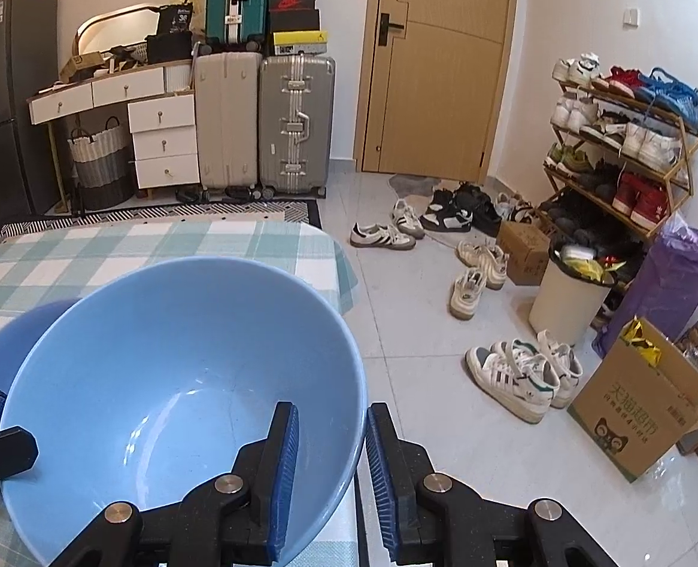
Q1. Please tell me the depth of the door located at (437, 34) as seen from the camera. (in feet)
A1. 7.0 feet

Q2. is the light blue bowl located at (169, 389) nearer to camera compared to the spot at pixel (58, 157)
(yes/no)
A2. Yes

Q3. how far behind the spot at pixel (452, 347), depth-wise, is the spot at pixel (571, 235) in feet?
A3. 1.2 feet

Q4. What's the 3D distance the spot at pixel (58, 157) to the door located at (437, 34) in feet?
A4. 9.1 feet

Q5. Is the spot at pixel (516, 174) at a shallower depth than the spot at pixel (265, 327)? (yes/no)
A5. No

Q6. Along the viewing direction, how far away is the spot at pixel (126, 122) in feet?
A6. 6.2 feet

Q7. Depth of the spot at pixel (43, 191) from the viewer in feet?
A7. 6.1 feet

